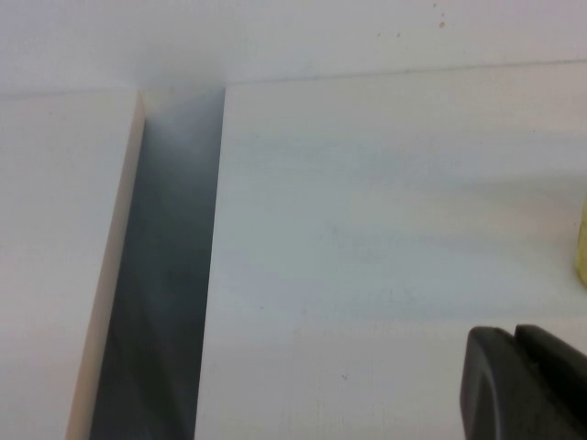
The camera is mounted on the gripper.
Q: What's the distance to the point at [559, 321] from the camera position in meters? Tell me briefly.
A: The point at [559, 321] lies at roughly 0.323 m from the camera.
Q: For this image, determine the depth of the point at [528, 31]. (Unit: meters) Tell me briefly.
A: From where the picture was taken, the point at [528, 31] is about 0.559 m away.
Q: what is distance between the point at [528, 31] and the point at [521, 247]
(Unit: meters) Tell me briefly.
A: The 3D distance between the point at [528, 31] and the point at [521, 247] comes to 0.292 m.
